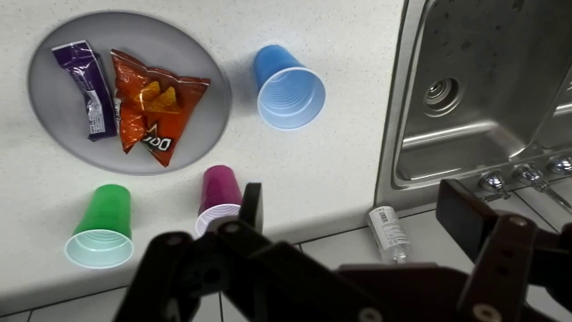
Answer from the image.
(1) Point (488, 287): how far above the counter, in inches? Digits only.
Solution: 17.5
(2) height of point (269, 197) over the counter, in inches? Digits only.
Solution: 0.0
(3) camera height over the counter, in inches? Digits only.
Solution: 18.6
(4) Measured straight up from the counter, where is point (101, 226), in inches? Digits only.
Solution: 4.3
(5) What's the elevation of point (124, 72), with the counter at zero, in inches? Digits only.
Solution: 1.9
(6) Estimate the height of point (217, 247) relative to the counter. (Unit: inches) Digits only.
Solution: 15.9
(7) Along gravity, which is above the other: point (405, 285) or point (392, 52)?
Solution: point (405, 285)
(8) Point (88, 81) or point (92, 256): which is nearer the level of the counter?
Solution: point (88, 81)
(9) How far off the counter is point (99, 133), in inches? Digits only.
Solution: 1.2
